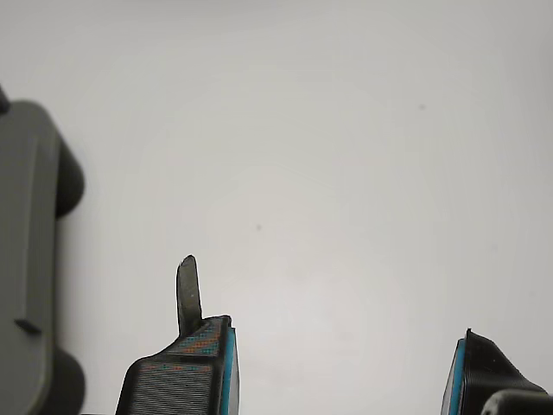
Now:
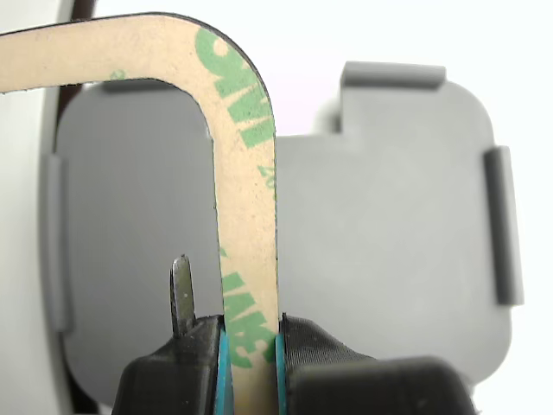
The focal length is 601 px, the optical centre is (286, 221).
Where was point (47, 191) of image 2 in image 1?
out of view
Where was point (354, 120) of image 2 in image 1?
out of view
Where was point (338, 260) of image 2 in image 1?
out of view
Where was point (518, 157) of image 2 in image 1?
[152, 179]
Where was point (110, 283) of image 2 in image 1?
out of view
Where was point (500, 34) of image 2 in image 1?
[156, 58]
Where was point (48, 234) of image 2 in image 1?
out of view
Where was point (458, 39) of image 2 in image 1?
[104, 75]
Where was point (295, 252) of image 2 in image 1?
out of view
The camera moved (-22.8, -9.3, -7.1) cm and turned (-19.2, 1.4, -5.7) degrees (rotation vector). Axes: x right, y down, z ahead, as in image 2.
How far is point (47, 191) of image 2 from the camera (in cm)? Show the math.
Same point in image 1: out of view, so can't triangulate
Estimated depth ≈ 31.2 cm
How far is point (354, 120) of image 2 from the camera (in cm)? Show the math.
Same point in image 1: out of view, so can't triangulate
Estimated depth ≈ 31.5 cm
